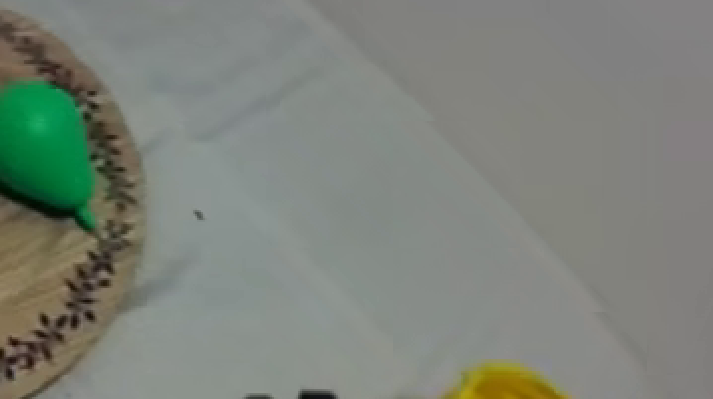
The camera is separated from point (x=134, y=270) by 42.4 cm.
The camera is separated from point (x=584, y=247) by 63.1 cm.
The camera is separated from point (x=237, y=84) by 55.8 cm.
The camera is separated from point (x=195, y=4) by 57.8 cm.
